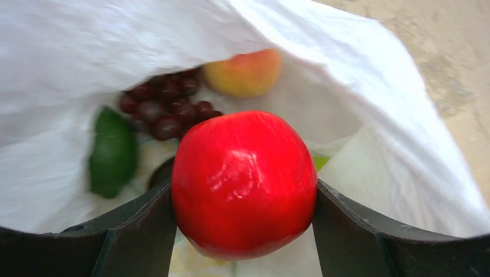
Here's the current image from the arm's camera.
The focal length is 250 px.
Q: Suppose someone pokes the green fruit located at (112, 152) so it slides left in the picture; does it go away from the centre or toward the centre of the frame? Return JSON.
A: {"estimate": "away from the centre"}
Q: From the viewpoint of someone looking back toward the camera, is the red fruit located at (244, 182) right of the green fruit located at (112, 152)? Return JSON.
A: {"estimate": "no"}
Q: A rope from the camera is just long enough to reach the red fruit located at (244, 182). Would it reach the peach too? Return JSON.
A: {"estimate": "no"}
